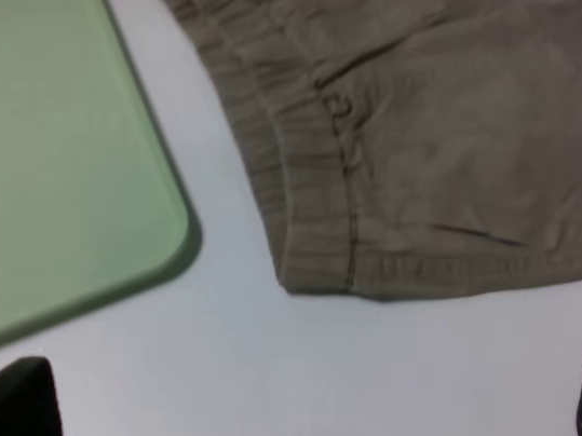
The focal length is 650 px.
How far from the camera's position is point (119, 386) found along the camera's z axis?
1.187 ft

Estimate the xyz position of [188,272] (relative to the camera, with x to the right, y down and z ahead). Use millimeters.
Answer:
(-63, 33, 399)

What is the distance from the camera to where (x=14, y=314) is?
384 millimetres

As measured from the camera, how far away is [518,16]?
0.46 metres

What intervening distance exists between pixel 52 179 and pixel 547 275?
1.043 ft

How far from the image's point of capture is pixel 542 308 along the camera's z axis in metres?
0.38

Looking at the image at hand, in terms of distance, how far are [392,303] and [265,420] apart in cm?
9.9

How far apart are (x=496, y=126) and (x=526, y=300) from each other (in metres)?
0.13

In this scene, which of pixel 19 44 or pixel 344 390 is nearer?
pixel 344 390

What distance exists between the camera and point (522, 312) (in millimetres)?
377

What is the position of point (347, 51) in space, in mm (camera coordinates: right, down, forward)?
(41, -121, 481)

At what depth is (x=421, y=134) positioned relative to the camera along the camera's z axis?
1.469 feet

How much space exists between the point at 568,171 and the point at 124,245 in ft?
0.93

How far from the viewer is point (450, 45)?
1.540 feet

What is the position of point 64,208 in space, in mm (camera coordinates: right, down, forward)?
(-146, -6, 425)

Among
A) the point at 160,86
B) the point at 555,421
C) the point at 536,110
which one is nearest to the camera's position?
the point at 555,421

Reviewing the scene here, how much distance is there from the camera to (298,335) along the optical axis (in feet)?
1.23

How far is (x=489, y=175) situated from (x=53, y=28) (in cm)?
34.7

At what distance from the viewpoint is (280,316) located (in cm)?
38.1

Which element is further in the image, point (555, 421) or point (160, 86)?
point (160, 86)

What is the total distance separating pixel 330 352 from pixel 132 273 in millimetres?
127

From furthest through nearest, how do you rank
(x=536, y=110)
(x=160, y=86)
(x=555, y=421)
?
(x=160, y=86), (x=536, y=110), (x=555, y=421)

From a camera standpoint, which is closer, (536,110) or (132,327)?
(132,327)
